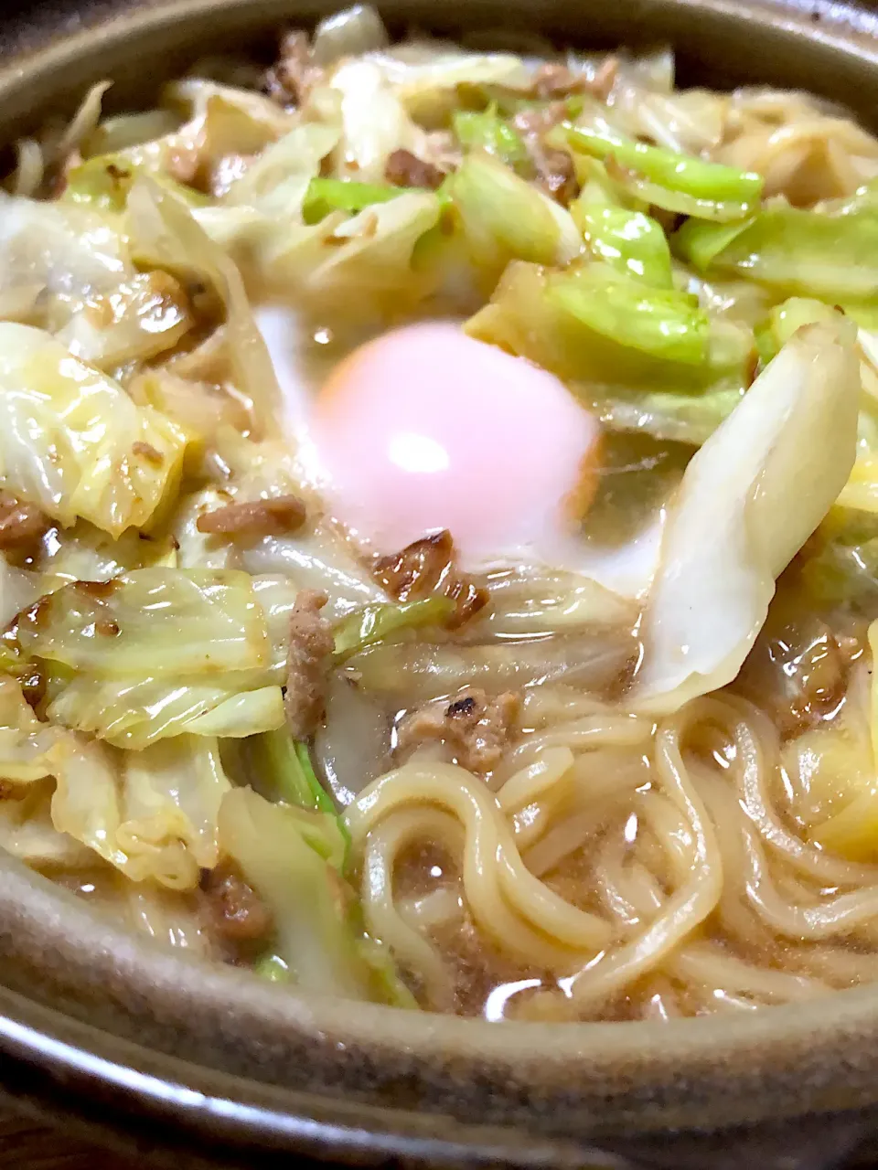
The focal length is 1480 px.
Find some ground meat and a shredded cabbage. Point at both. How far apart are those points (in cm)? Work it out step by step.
Ground meat: pixel (307, 664), depth: about 19.5 cm
Shredded cabbage: pixel (748, 513), depth: about 20.3 cm
Gap across the image: about 6.3 cm
Depth gap = 20.3 - 19.5 = 0.8 cm
Straight-line distance = sqrt(gap across the image^2 + depth gap^2) = sqrt(6.3^2 + 0.8^2) = 6.4 cm
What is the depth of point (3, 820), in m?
0.19
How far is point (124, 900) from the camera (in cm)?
18.4
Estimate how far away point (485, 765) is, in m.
0.20
